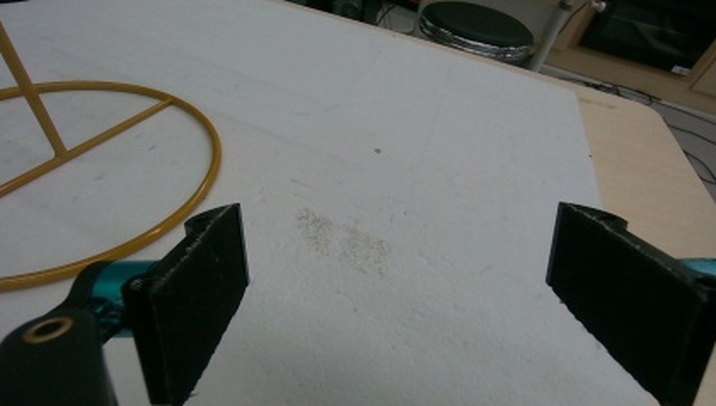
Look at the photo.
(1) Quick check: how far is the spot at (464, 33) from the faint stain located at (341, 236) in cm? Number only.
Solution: 93.7
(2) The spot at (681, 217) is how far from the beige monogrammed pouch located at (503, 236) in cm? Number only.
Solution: beige monogrammed pouch not visible
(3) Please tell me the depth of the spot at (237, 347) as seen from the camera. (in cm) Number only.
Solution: 14.5
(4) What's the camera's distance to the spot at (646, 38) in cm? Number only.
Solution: 201.7
